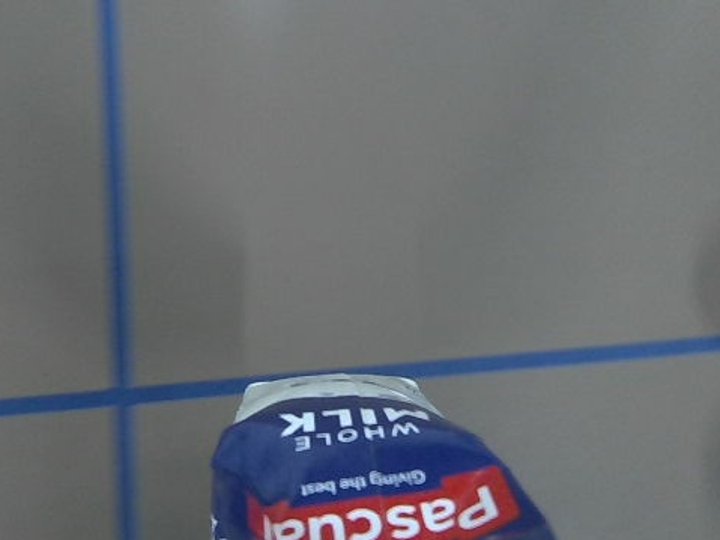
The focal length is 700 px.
> So how far away from us is the point at (541, 113) in this picture, in m? No need to be exact. Just the number.
0.44
> In the actual world, the point at (361, 124) is how far from the point at (558, 458), in m? No need to be exact. Just the number.
0.24
> From where this photo was taken, how far away is the point at (74, 339), in m? No need to be exact. Just the number.
0.39
> How far into the scene is the point at (18, 339), counting from the camera, in m? No need to be exact. Just the number.
0.39
> What's the spatial distance between the point at (475, 366) and the point at (18, 339), in m? No need to be exact. Just the number.
0.27
> What depth does the camera see the point at (558, 458) at, in m? No need to be exact. Just the number.
0.45
> The point at (355, 113) from the point at (541, 113), distance, in m? No need to be exact. Just the number.
0.12
> Along the viewing direction, how far away is the point at (355, 113), in m? No need to be exact. Just the number.
0.42
